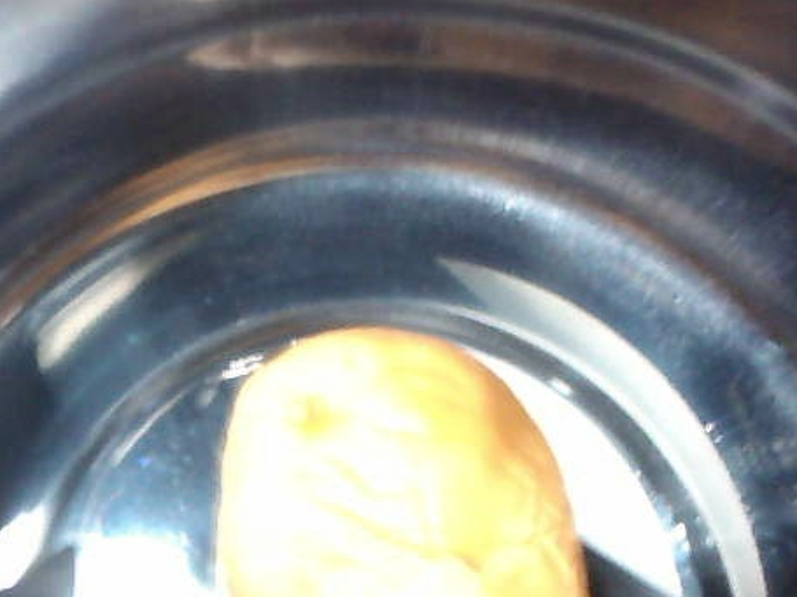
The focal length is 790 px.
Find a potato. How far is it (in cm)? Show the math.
Position in the image: (398, 569)
Edges: (216, 561), (582, 561)
Size in the image = 582 - 216 = 366 px
True size ≈ 4.7 cm
Depth = focal length · true size / size in the image = 790 · 4.7 / 366 = 10.1 cm
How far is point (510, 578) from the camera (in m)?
0.09
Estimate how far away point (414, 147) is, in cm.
13.2
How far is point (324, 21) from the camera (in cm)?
10.8
